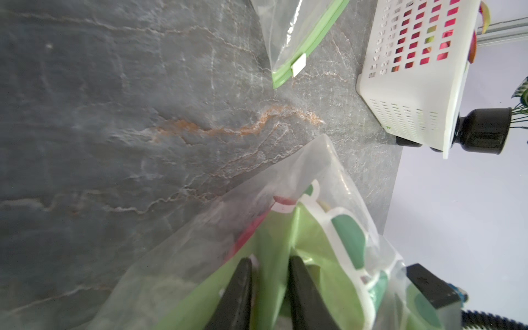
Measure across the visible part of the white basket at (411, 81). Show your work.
Real size ≈ 11.4 cm
Edge pixels: (365, 58), (465, 79)
Apparent size = sqrt((465 - 365)^2 + (79 - 58)^2) = 102 px
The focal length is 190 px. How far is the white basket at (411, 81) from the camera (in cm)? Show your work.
Distance = focal length * real size / apparent size = 190 * 11.4 / 102 = 21.2 cm
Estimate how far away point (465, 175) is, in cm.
51.4
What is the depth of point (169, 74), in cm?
9.9
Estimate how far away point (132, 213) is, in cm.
9.8
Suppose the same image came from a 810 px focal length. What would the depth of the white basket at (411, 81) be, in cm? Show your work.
Distance = focal length * real size / apparent size = 810 * 11.4 / 102 = 90.5 cm
